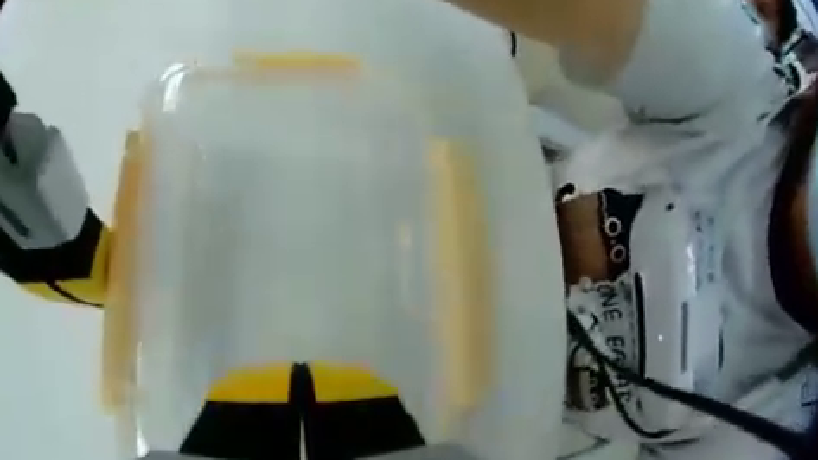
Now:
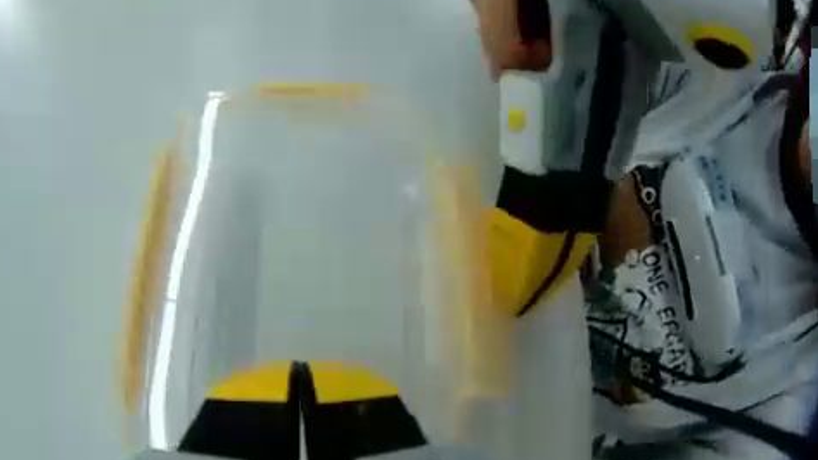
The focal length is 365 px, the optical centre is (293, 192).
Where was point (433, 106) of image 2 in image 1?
[432, 83]
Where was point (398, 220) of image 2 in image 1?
[391, 210]
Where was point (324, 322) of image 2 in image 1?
[311, 319]
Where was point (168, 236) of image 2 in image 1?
[146, 222]
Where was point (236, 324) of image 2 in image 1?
[220, 320]
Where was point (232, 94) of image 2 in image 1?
[208, 61]
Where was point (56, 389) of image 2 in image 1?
[41, 386]
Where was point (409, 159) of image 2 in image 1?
[404, 143]
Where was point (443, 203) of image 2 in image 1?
[438, 193]
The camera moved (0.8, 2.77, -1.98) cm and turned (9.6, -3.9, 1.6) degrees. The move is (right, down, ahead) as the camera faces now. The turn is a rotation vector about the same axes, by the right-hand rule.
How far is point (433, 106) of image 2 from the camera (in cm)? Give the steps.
Same point in image 1: (432, 83)
Lens distortion: too large to triangulate
Depth ≈ 28.5 cm
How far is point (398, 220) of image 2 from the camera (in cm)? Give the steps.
Same point in image 1: (391, 210)
Lens distortion: small
With the camera's turn undone = (391, 210) rotated by (-9.6, 3.9, -1.6) degrees = (422, 270)
Disparity in y = 270 − 220 = 50 px
Pixels from centre = 270 − 192 = 78 px
Depth = (focal length × move down − pixels from centre × move ahead) ÷ disparity = (365 × 2.77 − 78 × (-1.98)) ÷ 50 = (1011.05 − (-154.44)) ÷ 50 = 1165.49 ÷ 50 = 23.3 cm
